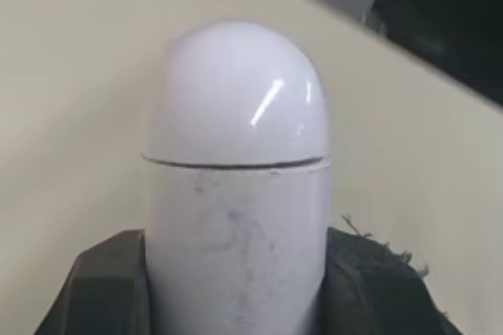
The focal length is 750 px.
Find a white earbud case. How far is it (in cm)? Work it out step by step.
Location: (239, 231)
Opposite edges: (148, 215), (328, 215)
Size in the image = 328 - 148 = 180 px
Physical size ~ 1.9 cm
Distance from the camera = focal length * physical size / size in the image = 750 * 1.9 / 180 = 7.9 cm
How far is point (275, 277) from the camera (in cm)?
7.7
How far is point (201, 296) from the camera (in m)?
0.077
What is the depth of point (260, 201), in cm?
7.5
